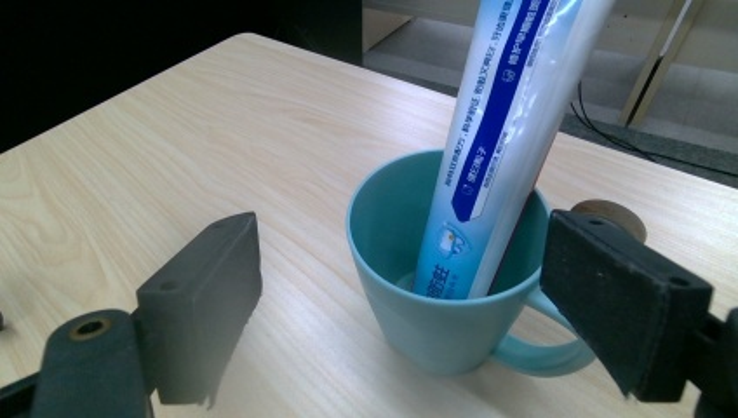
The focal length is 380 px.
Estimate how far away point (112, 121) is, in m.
0.45
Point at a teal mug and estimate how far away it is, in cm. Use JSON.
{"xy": [441, 335], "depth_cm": 15.8}
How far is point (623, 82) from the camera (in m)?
1.41
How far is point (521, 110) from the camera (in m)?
0.14
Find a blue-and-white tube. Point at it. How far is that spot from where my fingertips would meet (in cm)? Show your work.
Where the fingertips would meet: at (398, 230), depth ≈ 11.2 cm
Blue-and-white tube: at (505, 131), depth ≈ 14.7 cm
Ahead = object depth - fingertip depth = 14.7 - 11.2 = 3.5 cm
Right of the fingertips ≈ 4.4 cm
Down from the fingertips ≈ -3.6 cm
Distance = sqrt(ahead^2 + right^2 + down^2) = sqrt(3.5^2 + 4.4^2 + (-3.6)^2) = 6.7 cm
